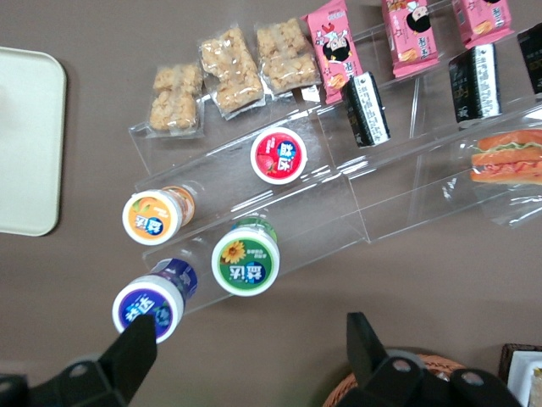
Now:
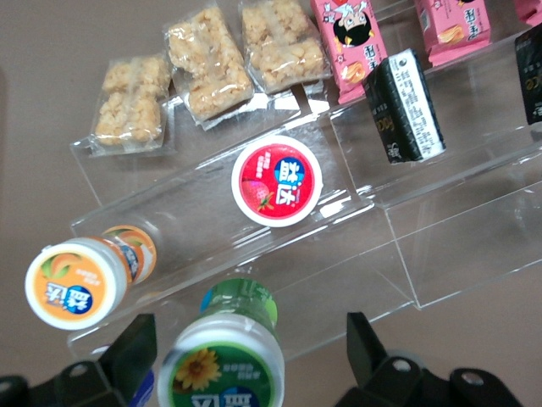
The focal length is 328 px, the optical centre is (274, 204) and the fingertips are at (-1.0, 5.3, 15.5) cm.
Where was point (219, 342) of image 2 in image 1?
[245, 237]
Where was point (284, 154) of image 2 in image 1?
[283, 139]
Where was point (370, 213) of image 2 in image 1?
[338, 178]
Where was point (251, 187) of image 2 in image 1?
[263, 159]
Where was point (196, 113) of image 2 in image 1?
[222, 108]
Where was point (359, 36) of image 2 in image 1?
[341, 55]
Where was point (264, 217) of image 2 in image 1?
[270, 178]
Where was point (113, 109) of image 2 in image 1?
[162, 104]
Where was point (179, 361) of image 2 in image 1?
[224, 247]
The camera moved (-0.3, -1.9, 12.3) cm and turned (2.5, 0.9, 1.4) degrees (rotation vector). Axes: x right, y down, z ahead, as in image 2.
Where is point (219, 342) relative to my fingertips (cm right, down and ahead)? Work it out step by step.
In image 1: (245, 237)
Lens distortion: small
Without the rotation = (245, 237) rotated by (-2.5, -0.9, -1.4) degrees = (241, 252)
Disparity in y = 252 − 342 = -90 px
Pixels from centre = 252 − 204 = 48 px
Depth = (focal length × move down − pixels from centre × move ahead) / disparity = (328 × (-1.9) − 48 × 12.3) / (-90) = (-623.2 − 590.4) / (-90) = -1213.6 / (-90) = 13.5 cm
Right of the camera = (x − centre x) × depth / focal length = (219 − 274) × 13.5 / 328 = -2.3 cm
Down from the camera = (y − centre y) × depth / focal length = (342 − 204) × 13.5 / 328 = 5.7 cm
From the fingertips = (right, down, depth) − fingertips = (-2.3, 5.7, 13.5) − (-1.0, 5.3, 15.5) = (-1.3, 0.4, -2.0) cm
Between the fingers? yes
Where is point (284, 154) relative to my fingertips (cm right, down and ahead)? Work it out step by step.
In image 1: (283, 139)
Lens distortion: small
Without the rotation = (283, 139) rotated by (-2.5, -0.9, -1.4) degrees = (276, 154)
Disparity in x = 276 − 284 = -8 px, too small to triangulate
Depth ≈ 19.4 cm
Right of the camera = (x − centre x) × depth / focal length = (284 − 274) × 19.4 / 328 = 0.6 cm
Down from the camera = (y − centre y) × depth / focal length = (154 − 204) × 19.4 / 328 = -3.0 cm
From the fingertips = (right, down, depth) − fingertips = (0.6, -3.0, 19.4) − (-1.0, 5.3, 15.5) = (1.6, -8.3, 3.9) cm
Between the fingers? no
